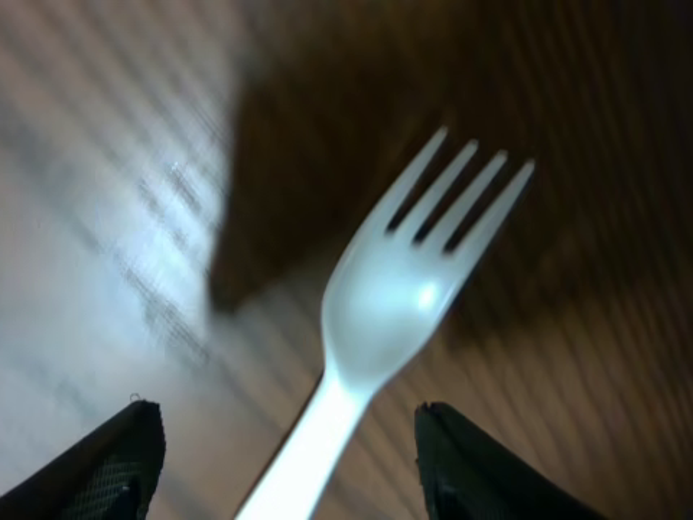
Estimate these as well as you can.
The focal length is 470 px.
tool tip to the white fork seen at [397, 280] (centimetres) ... 4
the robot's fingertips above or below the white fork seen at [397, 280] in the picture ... below
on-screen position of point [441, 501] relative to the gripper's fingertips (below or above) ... below
